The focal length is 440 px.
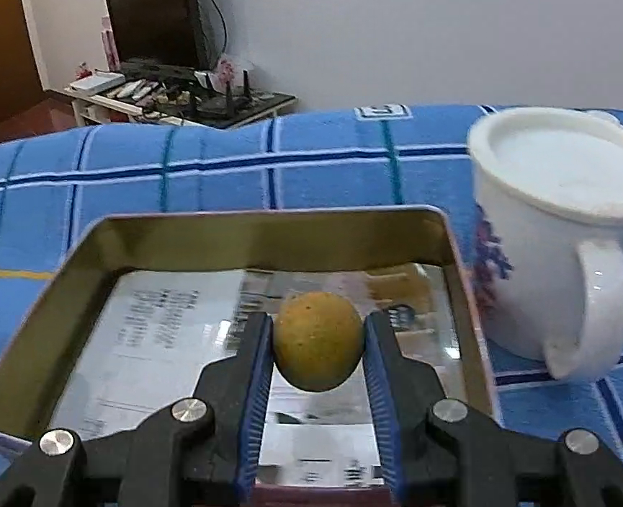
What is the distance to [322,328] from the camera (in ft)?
0.376

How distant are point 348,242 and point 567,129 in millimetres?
133

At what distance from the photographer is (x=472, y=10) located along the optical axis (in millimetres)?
972

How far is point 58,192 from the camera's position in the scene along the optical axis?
30.0cm

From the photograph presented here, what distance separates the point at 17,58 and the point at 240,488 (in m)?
4.822

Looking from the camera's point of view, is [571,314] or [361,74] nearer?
[571,314]

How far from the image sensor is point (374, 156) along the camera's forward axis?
276 mm

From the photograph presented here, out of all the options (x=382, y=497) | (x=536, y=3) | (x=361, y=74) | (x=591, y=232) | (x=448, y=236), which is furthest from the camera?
(x=361, y=74)

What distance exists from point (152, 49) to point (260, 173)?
1.877 m

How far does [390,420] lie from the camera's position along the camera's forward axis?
85 millimetres

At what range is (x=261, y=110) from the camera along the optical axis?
57.65 inches

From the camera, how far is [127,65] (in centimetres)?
200.3

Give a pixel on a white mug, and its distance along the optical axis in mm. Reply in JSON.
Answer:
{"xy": [560, 234], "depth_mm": 144}

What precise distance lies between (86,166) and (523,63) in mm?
1055

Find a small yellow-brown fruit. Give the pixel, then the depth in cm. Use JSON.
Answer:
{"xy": [318, 340], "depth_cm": 11.3}

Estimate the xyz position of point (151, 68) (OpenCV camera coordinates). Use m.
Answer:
(-0.763, -0.859, 1.866)

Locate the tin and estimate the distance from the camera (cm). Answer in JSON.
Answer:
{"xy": [57, 291], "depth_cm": 20.4}

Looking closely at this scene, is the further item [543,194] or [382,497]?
[543,194]

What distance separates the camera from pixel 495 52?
99.5cm

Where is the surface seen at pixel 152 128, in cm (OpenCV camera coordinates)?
(-12.4, -9.5, 31.7)
